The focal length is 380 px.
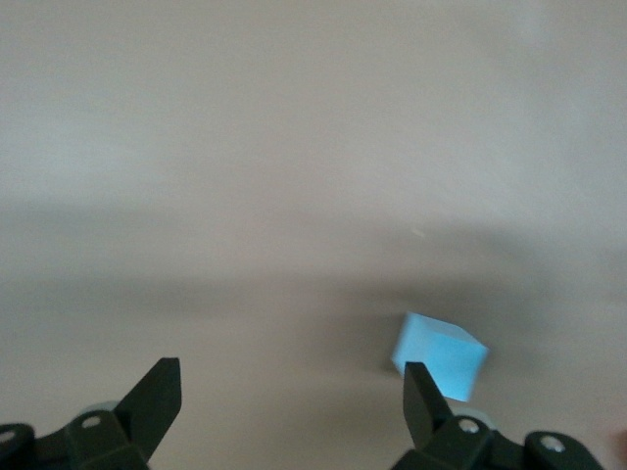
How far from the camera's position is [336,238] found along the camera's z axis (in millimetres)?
403

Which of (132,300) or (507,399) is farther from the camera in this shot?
(507,399)

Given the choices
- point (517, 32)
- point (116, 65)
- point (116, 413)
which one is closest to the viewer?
point (116, 413)

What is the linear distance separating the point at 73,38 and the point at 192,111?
5.08 inches

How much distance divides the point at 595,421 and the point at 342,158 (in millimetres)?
430

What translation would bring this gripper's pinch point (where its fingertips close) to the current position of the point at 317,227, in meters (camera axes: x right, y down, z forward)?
(0.012, -0.074, 0.236)

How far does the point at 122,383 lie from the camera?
0.402 metres

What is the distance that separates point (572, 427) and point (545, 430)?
3.4 centimetres

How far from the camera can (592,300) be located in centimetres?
43.3

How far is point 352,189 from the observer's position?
15.70 inches

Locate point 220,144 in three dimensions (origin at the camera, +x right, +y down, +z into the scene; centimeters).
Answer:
(-9.7, -9.6, 38.4)

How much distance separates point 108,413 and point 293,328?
30.6 cm

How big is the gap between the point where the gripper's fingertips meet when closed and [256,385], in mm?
272

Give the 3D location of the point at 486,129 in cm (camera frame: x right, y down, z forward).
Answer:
(18.1, -11.7, 40.3)

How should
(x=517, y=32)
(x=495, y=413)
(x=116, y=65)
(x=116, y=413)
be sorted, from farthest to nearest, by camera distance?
(x=495, y=413) → (x=517, y=32) → (x=116, y=65) → (x=116, y=413)

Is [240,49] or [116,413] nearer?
[116,413]

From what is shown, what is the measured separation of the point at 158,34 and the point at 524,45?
1.231 ft

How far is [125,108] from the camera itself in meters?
0.374

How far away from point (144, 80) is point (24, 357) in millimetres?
311

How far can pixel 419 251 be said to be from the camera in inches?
16.19

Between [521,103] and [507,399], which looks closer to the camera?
[521,103]

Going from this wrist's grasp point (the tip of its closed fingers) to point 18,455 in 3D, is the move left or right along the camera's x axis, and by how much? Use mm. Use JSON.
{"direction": "left", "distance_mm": 63}

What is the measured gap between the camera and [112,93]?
371mm

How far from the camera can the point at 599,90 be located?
0.408 meters

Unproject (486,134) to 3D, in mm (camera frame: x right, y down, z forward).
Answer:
(181, -112, 403)

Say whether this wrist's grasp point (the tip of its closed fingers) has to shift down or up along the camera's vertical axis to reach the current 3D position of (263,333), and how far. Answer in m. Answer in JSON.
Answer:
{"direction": "down", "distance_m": 0.039}

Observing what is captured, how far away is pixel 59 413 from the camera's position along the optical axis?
0.400 metres
